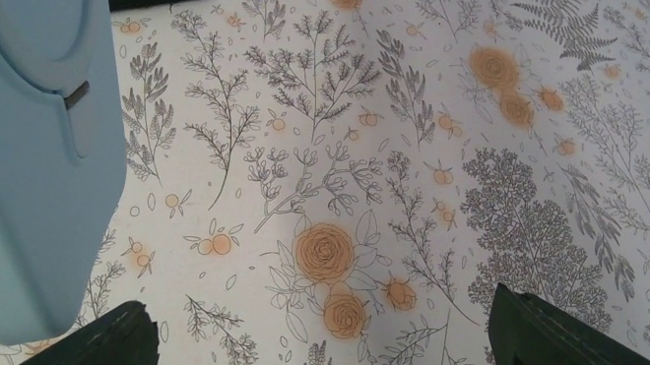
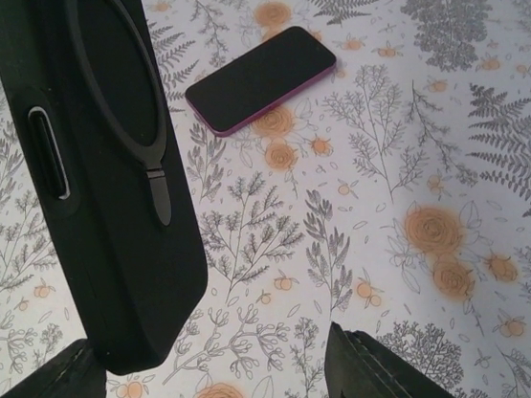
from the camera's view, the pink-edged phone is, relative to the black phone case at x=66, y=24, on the right.
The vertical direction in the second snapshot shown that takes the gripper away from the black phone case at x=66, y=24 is down.
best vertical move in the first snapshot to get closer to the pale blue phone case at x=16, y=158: up
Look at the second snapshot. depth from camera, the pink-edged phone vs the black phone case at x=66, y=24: farther
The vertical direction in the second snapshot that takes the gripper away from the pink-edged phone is down.
